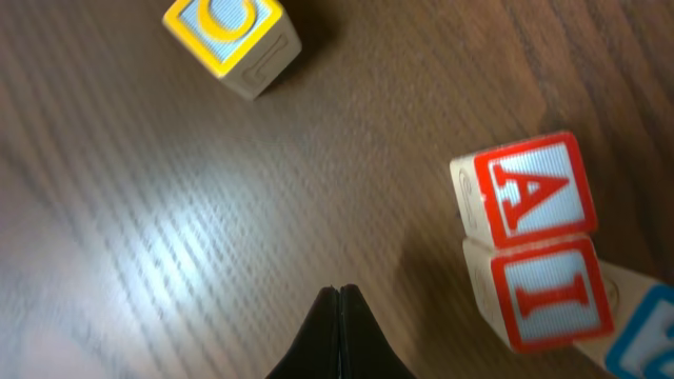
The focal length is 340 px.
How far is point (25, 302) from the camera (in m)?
0.150
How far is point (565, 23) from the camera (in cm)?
12.5
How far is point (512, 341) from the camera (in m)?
0.099
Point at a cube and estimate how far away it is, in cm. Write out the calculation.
Pixel: (520, 180)
Opposite edges: (511, 145), (535, 241)
Size in pixels = sqrt((535 - 511)^2 + (241 - 145)^2) = 99 px
Real size: about 2.9 cm
Depth = focal length * real size / size in pixels = 340 * 2.9 / 99 = 10.0 cm
